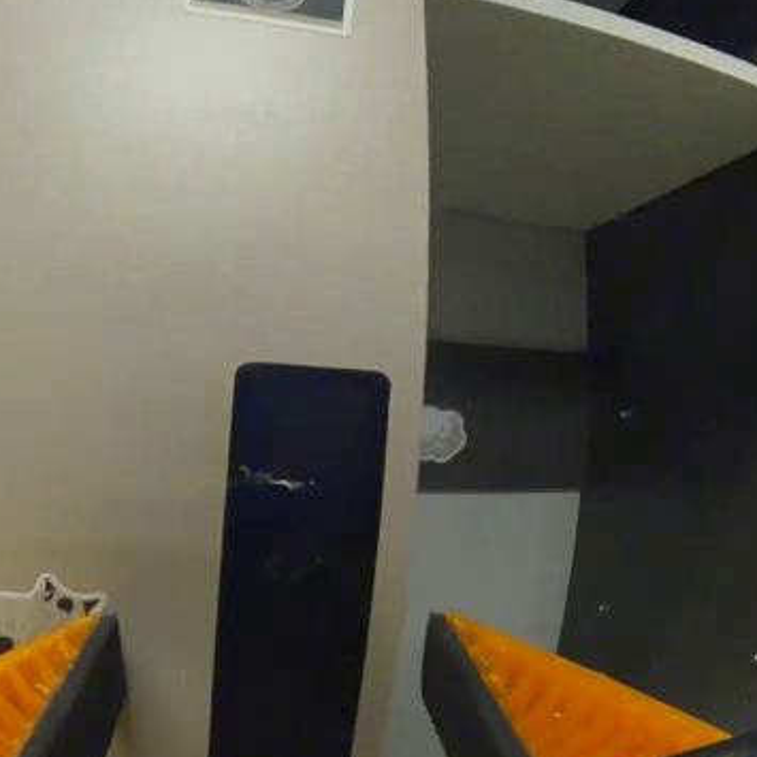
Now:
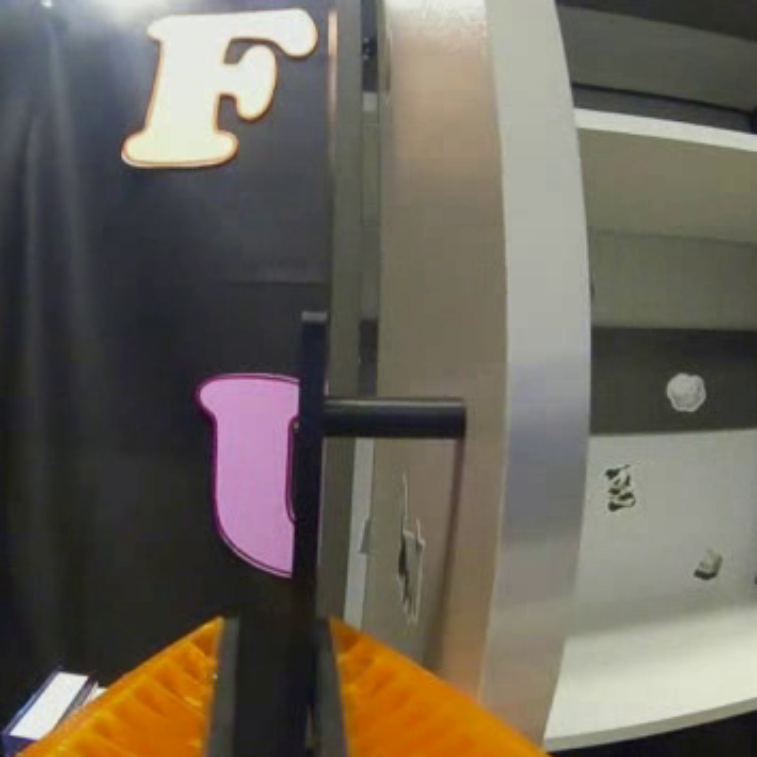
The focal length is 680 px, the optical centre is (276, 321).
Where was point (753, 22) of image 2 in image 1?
out of view
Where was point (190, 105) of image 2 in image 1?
out of view
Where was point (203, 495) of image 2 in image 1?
out of view
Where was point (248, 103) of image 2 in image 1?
out of view
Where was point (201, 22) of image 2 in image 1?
out of view
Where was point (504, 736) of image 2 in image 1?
on the gripper
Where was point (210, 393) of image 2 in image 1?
out of view
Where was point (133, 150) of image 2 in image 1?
out of view
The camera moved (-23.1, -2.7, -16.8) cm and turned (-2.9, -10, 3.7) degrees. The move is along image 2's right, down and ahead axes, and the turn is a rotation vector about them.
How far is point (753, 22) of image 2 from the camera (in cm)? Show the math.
Match in image 1: out of view, so can't triangulate
Estimated depth ~ 42.9 cm
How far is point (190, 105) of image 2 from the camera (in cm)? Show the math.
Match in image 1: out of view, so can't triangulate
Estimated depth ~ 92.3 cm
